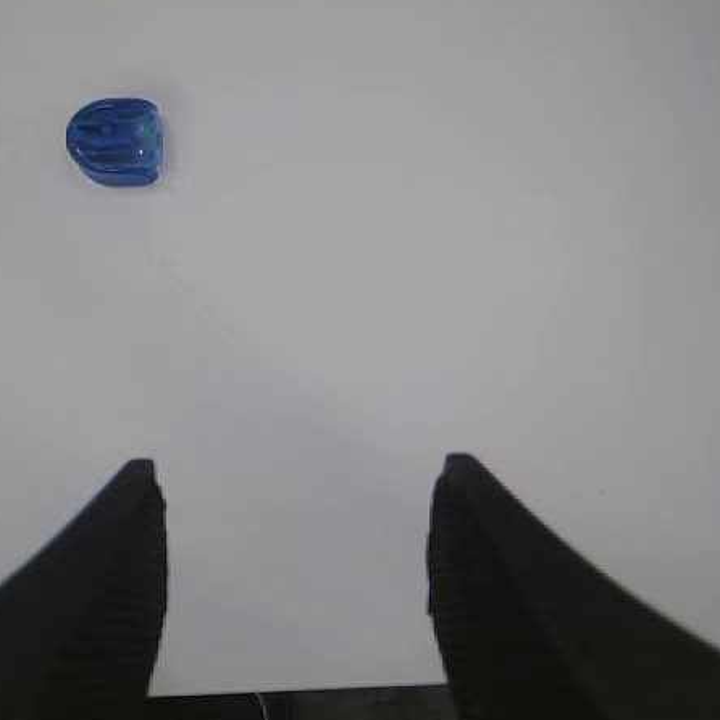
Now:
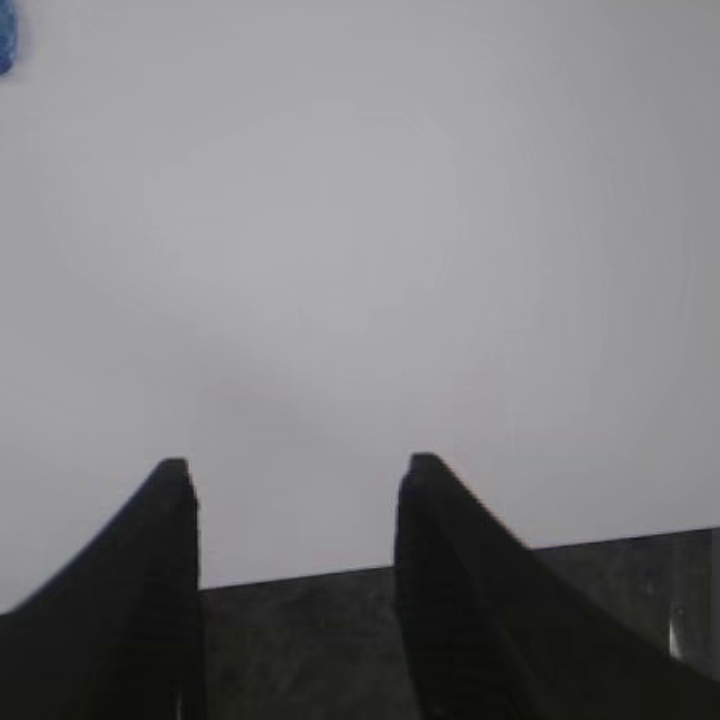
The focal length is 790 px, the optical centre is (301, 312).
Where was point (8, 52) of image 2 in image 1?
[155, 165]
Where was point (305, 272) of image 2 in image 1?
[423, 373]
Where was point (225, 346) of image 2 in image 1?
[342, 443]
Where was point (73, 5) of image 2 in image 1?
[213, 123]
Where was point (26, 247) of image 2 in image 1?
[161, 343]
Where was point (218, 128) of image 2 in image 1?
[342, 234]
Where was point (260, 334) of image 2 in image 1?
[377, 434]
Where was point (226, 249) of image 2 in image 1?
[346, 349]
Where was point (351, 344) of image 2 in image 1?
[467, 447]
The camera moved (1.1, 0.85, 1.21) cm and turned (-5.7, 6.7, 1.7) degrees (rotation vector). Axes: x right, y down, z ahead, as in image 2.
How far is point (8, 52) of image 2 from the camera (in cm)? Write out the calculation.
Match in image 1: (155, 165)
Lens distortion: small
Without the rotation = (155, 165) rotated by (5.7, -6.7, -1.7) degrees = (46, 82)
Disparity in x = 46 - 8 = 38 px
Pixels from centre = 46 - 301 = -255 px
Depth = (focal length · move right - pixels from centre · move ahead) / disparity = (790 · 1.1 - (-255) · 1.21) / 38 = (869 - (-308.55)) / 38 = 1177.55 / 38 = 31.0 cm
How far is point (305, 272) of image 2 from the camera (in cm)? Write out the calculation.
Match in image 1: (423, 373)
Lens distortion: small
Without the rotation = (423, 373) rotated by (5.7, -6.7, -1.7) degrees = (330, 292)
Disparity in x = 330 - 305 = 25 px
Pixels from centre = 330 - 301 = 29 px
Depth = (focal length · move right - pixels from centre · move ahead) / disparity = (790 · 1.1 - 29 · 1.21) / 25 = (869 - 35.09) / 25 = 833.91 / 25 = 33.4 cm
